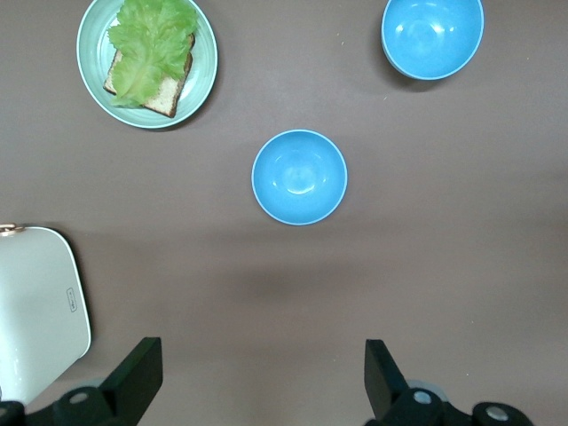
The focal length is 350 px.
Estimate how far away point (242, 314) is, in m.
0.58
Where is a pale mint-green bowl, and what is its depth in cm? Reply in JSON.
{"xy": [95, 51], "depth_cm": 49.8}
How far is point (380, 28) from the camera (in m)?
0.50
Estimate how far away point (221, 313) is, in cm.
57.7
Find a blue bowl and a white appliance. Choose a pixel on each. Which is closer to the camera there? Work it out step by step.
Blue bowl: pixel (298, 168), depth ≈ 52.2 cm
White appliance: pixel (44, 317), depth ≈ 47.0 cm
Depths: 47.0 < 52.2
Closer to the camera: white appliance
